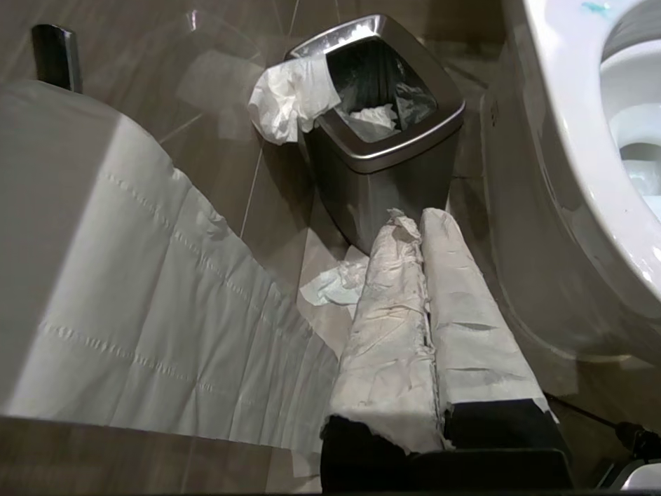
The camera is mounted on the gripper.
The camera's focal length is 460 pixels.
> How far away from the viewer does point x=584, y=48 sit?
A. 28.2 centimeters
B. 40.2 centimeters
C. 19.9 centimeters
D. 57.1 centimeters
B
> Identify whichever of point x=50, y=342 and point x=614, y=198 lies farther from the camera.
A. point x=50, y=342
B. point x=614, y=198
B
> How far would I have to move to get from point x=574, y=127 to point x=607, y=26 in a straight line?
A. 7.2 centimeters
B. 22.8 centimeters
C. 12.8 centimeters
C
